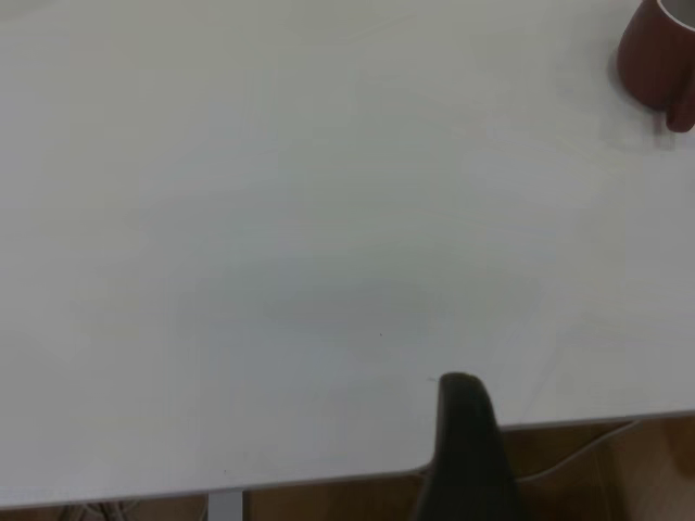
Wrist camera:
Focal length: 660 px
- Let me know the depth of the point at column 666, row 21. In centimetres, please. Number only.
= 49.8
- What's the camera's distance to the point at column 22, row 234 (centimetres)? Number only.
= 53.3
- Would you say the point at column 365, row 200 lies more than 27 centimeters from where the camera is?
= yes
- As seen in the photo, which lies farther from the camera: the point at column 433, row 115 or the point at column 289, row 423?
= point at column 433, row 115
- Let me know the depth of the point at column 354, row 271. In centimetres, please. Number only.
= 51.5
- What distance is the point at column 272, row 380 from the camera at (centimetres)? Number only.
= 47.9
